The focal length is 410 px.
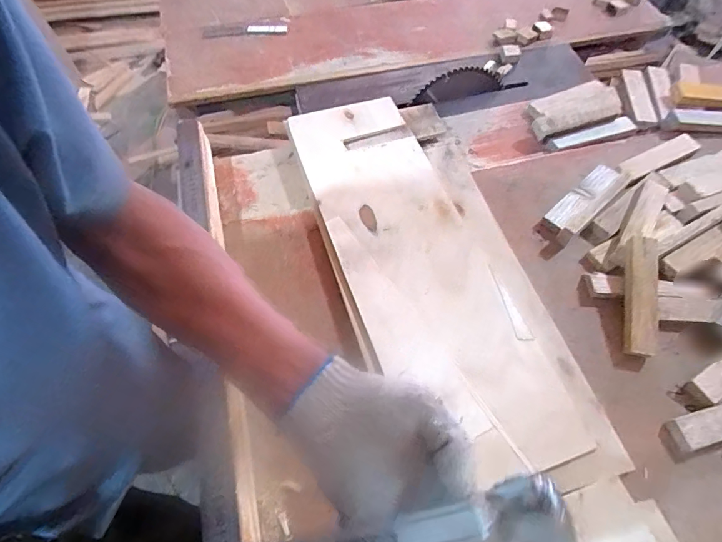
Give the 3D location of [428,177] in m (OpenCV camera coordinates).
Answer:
(0.109, -0.151, 0.653)

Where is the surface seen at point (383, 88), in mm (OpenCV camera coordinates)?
(46, -370, 823)

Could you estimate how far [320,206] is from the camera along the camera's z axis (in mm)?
617

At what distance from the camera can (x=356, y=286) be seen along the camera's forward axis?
0.551 meters

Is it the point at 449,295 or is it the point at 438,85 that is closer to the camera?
the point at 449,295

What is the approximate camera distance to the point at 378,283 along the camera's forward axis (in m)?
0.551

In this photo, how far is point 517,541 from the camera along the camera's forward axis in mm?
239

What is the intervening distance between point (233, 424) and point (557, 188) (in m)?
0.580

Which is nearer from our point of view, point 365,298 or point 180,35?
point 365,298

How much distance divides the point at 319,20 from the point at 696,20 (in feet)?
6.410

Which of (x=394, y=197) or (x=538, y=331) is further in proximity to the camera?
(x=394, y=197)

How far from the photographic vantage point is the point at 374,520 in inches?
10.27

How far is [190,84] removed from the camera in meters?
0.803

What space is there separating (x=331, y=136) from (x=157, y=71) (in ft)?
6.766

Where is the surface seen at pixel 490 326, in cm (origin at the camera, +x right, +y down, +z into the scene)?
(16.7, 7.1, 52.2)

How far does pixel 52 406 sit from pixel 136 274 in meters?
0.109

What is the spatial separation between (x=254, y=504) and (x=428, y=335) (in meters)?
0.276

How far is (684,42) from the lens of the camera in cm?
186.1

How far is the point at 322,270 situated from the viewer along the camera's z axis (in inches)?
22.83

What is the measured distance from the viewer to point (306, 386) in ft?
0.942

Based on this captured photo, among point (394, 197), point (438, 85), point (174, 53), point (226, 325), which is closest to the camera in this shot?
point (226, 325)

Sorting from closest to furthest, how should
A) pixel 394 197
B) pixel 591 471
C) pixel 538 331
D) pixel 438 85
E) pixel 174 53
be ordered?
pixel 591 471
pixel 538 331
pixel 394 197
pixel 438 85
pixel 174 53

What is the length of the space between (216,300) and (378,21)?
0.844 m
